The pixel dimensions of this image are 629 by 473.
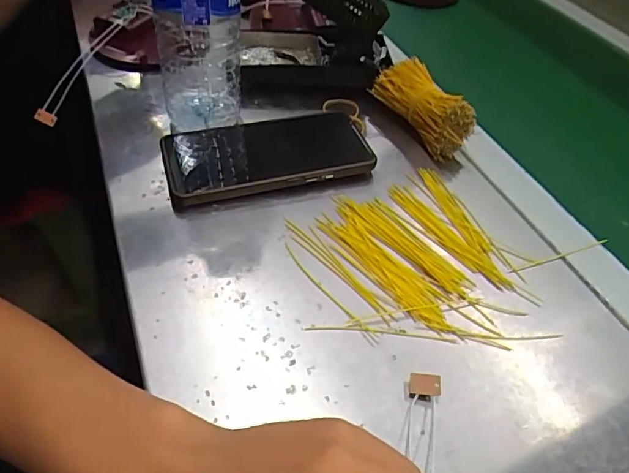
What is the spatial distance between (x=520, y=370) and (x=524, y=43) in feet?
2.108

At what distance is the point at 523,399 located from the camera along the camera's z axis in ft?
0.899

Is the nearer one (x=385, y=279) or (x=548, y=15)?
(x=385, y=279)

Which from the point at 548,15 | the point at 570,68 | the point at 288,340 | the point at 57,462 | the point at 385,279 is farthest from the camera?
the point at 570,68

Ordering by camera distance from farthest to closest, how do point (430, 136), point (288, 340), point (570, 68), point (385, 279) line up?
point (570, 68)
point (430, 136)
point (385, 279)
point (288, 340)

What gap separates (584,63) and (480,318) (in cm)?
64.7

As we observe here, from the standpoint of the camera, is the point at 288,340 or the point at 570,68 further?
the point at 570,68

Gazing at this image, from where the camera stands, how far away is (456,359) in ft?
0.938

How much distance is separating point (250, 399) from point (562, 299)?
8.49 inches

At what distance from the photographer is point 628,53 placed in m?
0.734

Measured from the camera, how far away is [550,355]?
0.963 feet

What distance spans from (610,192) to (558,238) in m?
0.621

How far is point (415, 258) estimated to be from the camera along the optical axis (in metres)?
0.334

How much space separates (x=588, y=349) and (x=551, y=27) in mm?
605

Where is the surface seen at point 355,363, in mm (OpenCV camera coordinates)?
(24, 74, 279)

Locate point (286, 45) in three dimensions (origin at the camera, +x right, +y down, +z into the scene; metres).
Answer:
(-0.029, -0.198, 0.499)

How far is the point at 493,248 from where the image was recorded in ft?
1.154

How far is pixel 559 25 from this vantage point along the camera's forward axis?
72.4cm

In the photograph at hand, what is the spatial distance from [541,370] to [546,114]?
2.318 ft

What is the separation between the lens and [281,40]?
1.635ft

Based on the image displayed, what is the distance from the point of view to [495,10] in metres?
0.699

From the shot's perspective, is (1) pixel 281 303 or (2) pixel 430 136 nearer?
(1) pixel 281 303

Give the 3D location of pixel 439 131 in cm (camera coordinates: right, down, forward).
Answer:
(10.3, -8.6, 39.7)
